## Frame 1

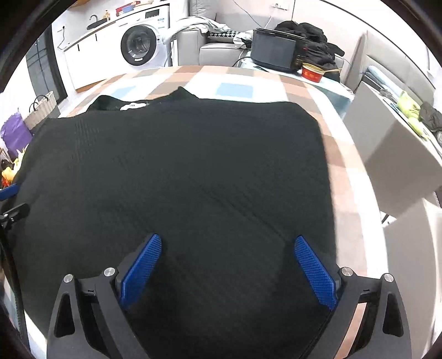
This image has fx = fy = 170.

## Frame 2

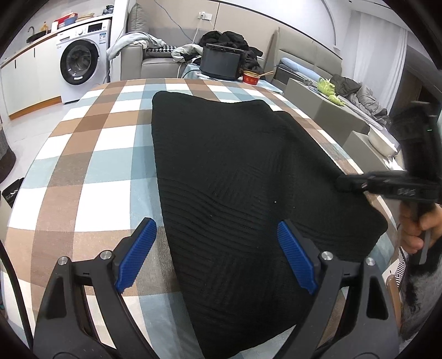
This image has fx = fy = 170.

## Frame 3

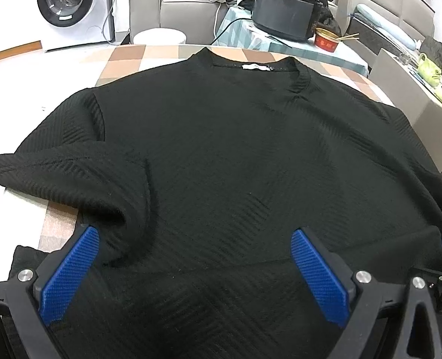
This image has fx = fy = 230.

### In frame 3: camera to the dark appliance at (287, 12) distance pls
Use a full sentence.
Relative to the camera, the dark appliance at (287, 12) sits at a depth of 63.7 centimeters.

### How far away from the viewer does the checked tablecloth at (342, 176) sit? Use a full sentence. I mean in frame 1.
Looking through the camera, the checked tablecloth at (342, 176) is about 16.2 centimeters away.

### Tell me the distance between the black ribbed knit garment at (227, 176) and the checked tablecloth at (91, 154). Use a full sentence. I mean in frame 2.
The direct distance between the black ribbed knit garment at (227, 176) and the checked tablecloth at (91, 154) works out to 17.5 centimeters.

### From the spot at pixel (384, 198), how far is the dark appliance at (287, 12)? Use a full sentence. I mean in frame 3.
Measured in 3D, the distance from the spot at pixel (384, 198) to the dark appliance at (287, 12) is 75.8 centimeters.

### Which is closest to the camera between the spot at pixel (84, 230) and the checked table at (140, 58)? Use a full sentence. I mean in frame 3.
The nearer to the camera, of the spot at pixel (84, 230) and the checked table at (140, 58), is the spot at pixel (84, 230).

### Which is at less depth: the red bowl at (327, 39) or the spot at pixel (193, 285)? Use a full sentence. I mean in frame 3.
Weighing the red bowl at (327, 39) against the spot at pixel (193, 285) for camera distance, the nearer is the spot at pixel (193, 285).

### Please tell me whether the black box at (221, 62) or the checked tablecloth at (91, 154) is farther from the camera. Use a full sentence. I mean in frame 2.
For the black box at (221, 62) versus the checked tablecloth at (91, 154), the deeper object is the black box.

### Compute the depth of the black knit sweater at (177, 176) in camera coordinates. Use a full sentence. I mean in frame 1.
The range from the camera to the black knit sweater at (177, 176) is 13.3 centimeters.

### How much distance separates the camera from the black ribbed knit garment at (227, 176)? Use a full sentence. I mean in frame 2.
The scene depth at the black ribbed knit garment at (227, 176) is 17.1 centimeters.

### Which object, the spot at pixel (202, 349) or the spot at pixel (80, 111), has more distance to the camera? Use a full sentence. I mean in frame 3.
Checking the spot at pixel (202, 349) against the spot at pixel (80, 111), the farther from the camera turns out to be the spot at pixel (80, 111).

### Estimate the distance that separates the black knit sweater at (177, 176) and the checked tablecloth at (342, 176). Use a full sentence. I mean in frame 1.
The direct distance between the black knit sweater at (177, 176) and the checked tablecloth at (342, 176) works out to 17.7 centimeters.

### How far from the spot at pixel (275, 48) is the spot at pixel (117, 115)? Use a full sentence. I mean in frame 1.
The Euclidean distance from the spot at pixel (117, 115) to the spot at pixel (275, 48) measures 73.7 centimeters.

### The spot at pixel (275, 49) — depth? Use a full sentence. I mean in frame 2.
The depth of the spot at pixel (275, 49) is 186.5 centimeters.

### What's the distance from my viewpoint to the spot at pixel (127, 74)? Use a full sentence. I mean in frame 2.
The distance between the lens and the spot at pixel (127, 74) is 114.2 centimeters.

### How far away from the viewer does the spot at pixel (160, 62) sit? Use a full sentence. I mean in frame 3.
Measured from the camera, the spot at pixel (160, 62) is 32.5 centimeters away.

